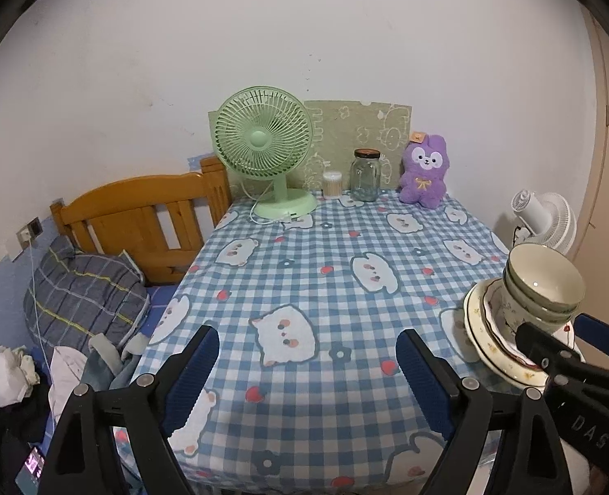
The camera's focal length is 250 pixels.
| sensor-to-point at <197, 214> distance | 79.7 centimetres. |
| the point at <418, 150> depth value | 61.6 centimetres. |
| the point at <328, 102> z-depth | 61.7 centimetres. |
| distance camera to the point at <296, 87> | 59.4 centimetres. |
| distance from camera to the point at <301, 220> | 59.7 centimetres. |
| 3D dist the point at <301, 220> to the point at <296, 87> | 38.0 centimetres. |
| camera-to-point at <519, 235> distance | 62.9 centimetres. |
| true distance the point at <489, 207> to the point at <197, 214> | 105.8 centimetres. |
